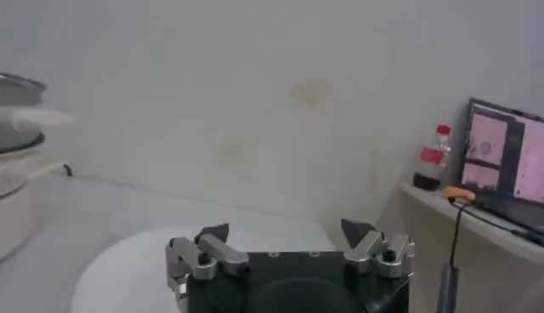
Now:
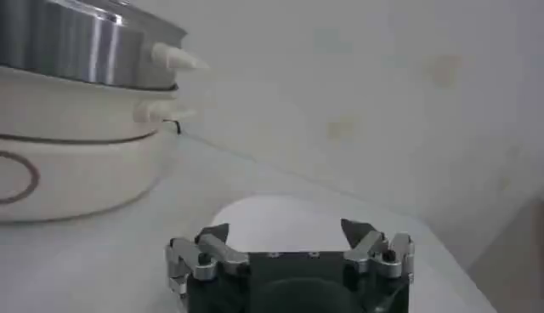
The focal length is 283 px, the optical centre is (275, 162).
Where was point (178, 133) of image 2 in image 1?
[69, 174]
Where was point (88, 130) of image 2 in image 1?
out of view
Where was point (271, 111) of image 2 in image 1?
[163, 143]
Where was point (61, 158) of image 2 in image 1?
out of view
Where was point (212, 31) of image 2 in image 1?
[90, 70]
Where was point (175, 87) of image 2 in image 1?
[41, 138]
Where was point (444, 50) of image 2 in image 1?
[306, 78]
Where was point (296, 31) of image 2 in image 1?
[176, 68]
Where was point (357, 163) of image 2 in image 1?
[251, 181]
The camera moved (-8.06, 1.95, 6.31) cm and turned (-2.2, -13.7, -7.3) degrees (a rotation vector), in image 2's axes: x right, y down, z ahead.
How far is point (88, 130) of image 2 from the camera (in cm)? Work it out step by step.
Same point in image 1: out of view, so can't triangulate
Depth by eye ≈ 27.0 cm
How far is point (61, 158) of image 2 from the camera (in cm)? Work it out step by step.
Same point in image 1: out of view, so can't triangulate
Depth by eye ≈ 26.0 cm
